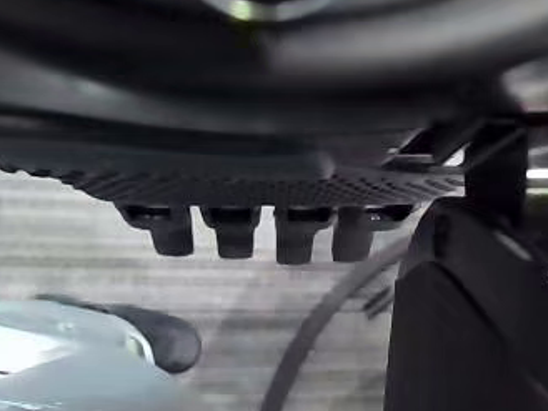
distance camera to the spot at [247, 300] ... 59.4 cm
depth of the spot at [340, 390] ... 59.9 cm
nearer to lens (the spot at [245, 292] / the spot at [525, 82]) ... The spot at [525, 82]
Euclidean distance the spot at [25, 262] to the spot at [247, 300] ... 25.3 cm
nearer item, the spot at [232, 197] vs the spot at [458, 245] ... The spot at [458, 245]
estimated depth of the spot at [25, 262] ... 54.8 cm
